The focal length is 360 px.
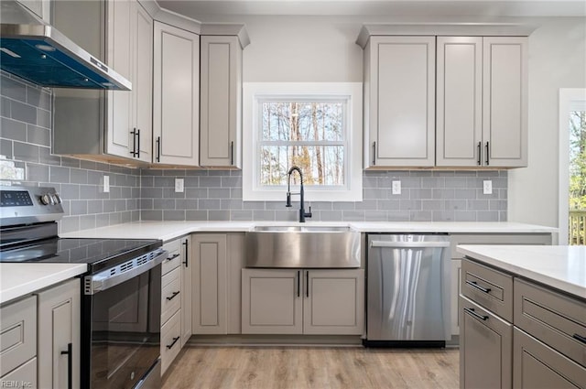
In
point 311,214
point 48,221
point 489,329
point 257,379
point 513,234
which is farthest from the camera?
point 311,214

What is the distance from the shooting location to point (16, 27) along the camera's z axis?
1.30 meters

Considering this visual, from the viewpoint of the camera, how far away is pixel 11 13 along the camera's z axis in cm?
170

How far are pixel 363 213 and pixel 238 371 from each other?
1712 mm

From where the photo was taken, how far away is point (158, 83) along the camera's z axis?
2789 mm

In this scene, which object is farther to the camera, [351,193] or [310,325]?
[351,193]

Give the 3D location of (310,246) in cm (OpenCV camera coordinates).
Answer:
(13, 39, 272)

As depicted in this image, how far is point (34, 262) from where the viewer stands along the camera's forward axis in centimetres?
131

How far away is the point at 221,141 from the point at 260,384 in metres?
1.86

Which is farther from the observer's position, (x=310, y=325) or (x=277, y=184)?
(x=277, y=184)

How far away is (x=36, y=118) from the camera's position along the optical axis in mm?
1979

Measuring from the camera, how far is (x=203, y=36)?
9.91 feet

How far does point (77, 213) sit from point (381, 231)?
210 centimetres

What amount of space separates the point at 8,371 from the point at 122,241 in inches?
40.0

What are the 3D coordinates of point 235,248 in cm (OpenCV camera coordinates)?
(-44, 42, 279)

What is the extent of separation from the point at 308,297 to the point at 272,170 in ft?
4.14

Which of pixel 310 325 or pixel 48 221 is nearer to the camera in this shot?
pixel 48 221

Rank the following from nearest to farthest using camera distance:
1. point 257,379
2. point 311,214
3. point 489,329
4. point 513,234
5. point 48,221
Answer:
point 489,329
point 48,221
point 257,379
point 513,234
point 311,214

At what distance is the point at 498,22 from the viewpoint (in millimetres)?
3389

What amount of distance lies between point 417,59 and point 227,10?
174 centimetres

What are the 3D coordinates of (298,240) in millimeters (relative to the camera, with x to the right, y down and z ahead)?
(38, 342, 2713)

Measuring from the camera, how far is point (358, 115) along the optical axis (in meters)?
3.33

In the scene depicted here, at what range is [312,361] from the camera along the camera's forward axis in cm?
258
